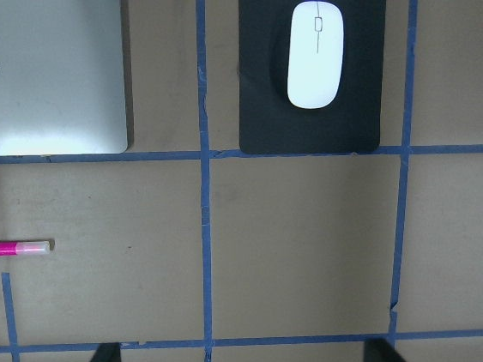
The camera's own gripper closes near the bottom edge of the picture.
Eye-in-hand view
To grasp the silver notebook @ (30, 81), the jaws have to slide left.
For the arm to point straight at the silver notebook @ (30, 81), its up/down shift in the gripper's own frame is 169 millimeters up.
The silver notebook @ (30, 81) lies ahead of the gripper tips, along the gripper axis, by 296 millimeters.
